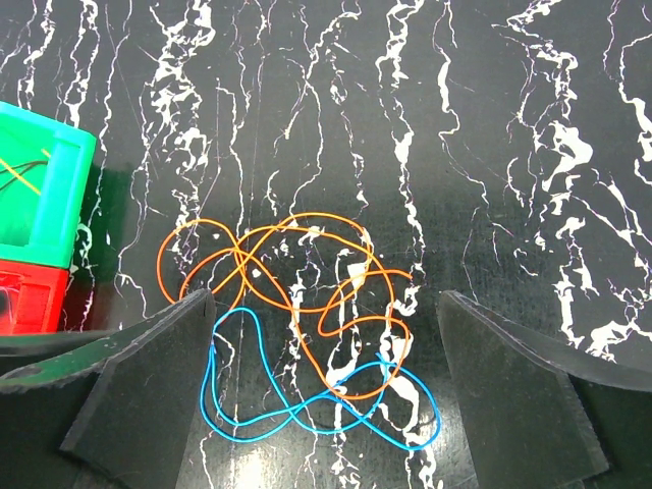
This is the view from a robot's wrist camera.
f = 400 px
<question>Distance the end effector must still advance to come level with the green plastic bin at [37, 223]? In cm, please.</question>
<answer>13.3 cm</answer>
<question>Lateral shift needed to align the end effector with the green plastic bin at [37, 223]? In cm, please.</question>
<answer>22.7 cm left</answer>
